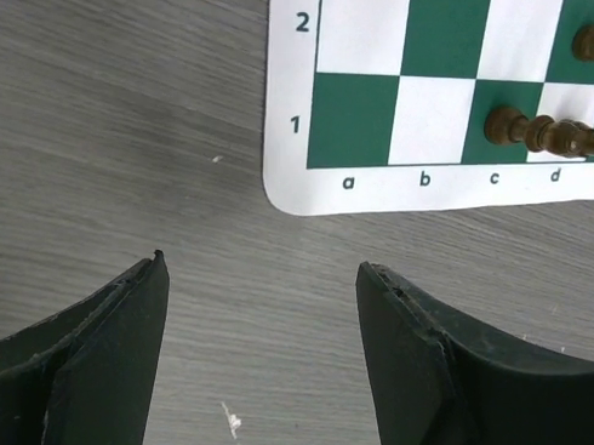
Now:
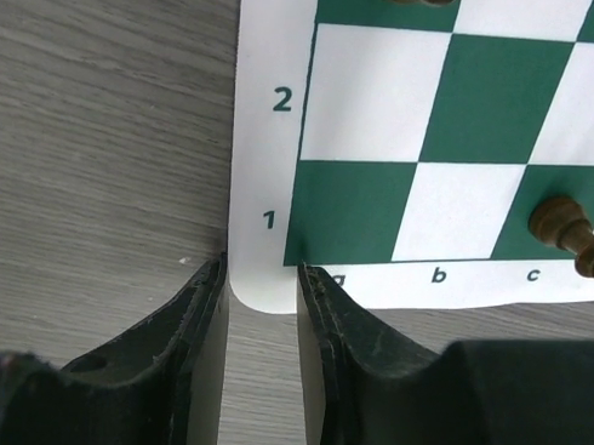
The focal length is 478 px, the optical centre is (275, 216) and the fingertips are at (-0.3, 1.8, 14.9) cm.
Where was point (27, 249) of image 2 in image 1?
[88, 144]
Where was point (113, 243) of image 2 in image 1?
[160, 139]
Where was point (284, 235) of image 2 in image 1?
[306, 139]
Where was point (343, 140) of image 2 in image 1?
[346, 56]
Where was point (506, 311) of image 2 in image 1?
[471, 218]
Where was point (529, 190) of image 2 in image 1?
[480, 101]
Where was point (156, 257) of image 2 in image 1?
[195, 155]
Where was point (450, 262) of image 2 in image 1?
[432, 166]
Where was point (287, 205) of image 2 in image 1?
[308, 111]
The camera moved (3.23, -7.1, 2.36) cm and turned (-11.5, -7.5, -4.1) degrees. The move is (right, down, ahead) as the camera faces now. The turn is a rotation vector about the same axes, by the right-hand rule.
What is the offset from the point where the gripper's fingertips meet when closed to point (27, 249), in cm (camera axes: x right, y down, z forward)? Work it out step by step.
Same point in image 1: (88, 144)
Lens distortion: small
Corrected for the turn = (88, 144) rotated by (11.5, 7.5, 4.1) degrees = (158, 35)
Shift in y = 35 - 249 = -214 px
Pixels from centre = 35 - 216 = -181 px
Depth = (focal length * move down - pixels from centre * move ahead) / shift = (478 * (-7.1) - (-181) * 2.36) / (-214) = (-3393.8 - (-427.16)) / (-214) = -2966.64 / (-214) = 13.9 cm
Right of the camera = (x - centre x) * depth / focal length = (27 - 275) * 13.9 / 478 = -7.2 cm
Down from the camera = (y - centre y) * depth / focal length = (249 - 216) * 13.9 / 478 = 1.0 cm
From the fingertips = (right, down, depth) - fingertips = (-7.2, 1.0, 13.9) - (-0.3, 1.8, 14.9) = (-6.9, -0.8, -1.0) cm
Would the fingertips close on that exact spot? no
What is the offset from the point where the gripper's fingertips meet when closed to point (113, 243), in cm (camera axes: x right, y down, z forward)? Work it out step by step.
Same point in image 1: (160, 139)
Lens distortion: small
Corrected for the turn = (160, 139) rotated by (11.5, 7.5, 4.1) degrees = (230, 33)
Shift in y = 33 - 243 = -210 px
Pixels from centre = 33 - 216 = -183 px
Depth = (focal length * move down - pixels from centre * move ahead) / shift = (478 * (-7.1) - (-183) * 2.36) / (-210) = (-3393.8 - (-431.88)) / (-210) = -2961.92 / (-210) = 14.1 cm
Right of the camera = (x - centre x) * depth / focal length = (113 - 275) * 14.1 / 478 = -4.8 cm
Down from the camera = (y - centre y) * depth / focal length = (243 - 216) * 14.1 / 478 = 0.8 cm
From the fingertips = (right, down, depth) - fingertips = (-4.8, 0.8, 14.1) - (-0.3, 1.8, 14.9) = (-4.5, -1.0, -0.8) cm
Would the fingertips close on that exact spot? maybe
